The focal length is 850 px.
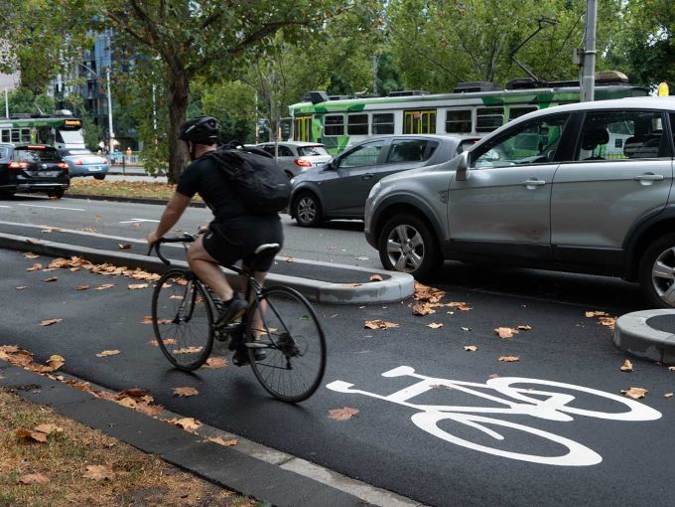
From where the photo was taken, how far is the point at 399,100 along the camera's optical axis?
88.6 ft

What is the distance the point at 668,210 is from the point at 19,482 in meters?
5.39

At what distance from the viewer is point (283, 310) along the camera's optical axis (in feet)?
17.1

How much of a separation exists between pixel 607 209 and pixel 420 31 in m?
34.4

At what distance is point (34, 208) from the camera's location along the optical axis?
21.3 meters

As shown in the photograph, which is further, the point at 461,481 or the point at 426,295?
the point at 426,295

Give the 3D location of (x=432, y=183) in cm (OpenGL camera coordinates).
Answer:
(99, 73, -888)

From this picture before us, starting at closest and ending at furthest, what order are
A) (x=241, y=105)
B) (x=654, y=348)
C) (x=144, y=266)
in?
(x=654, y=348) → (x=144, y=266) → (x=241, y=105)

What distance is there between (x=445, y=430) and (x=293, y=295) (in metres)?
1.20

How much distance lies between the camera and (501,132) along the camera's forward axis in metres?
8.39

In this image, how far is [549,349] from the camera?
6393mm

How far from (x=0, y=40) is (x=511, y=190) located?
4045 cm

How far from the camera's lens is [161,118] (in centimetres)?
2800

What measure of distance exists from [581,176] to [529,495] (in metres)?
4.36

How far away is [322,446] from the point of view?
15.0ft

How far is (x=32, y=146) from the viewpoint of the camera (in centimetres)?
2507

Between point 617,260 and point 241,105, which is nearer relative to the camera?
point 617,260

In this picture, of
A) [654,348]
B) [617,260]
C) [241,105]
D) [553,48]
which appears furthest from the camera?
[241,105]

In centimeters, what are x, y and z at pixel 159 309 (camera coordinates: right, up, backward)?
(-129, -40, -622)

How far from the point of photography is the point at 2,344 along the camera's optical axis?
23.1 feet

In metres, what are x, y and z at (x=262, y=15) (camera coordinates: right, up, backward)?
(-2.14, 6.79, -24.50)

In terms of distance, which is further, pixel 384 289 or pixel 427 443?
pixel 384 289

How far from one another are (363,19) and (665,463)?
2149 cm
